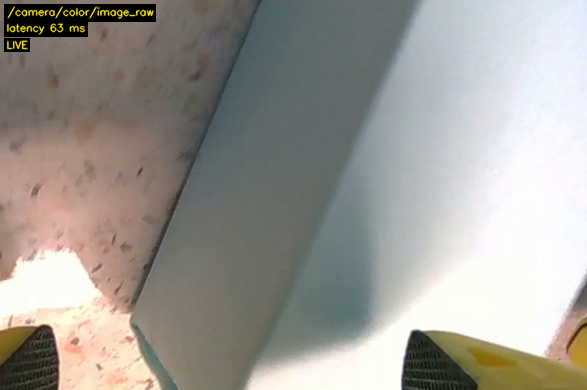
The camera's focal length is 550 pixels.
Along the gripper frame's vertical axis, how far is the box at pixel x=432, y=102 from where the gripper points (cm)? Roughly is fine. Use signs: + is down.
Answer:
-4
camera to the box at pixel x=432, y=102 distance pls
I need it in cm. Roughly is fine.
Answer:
9
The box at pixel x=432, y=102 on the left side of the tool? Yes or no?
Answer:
No
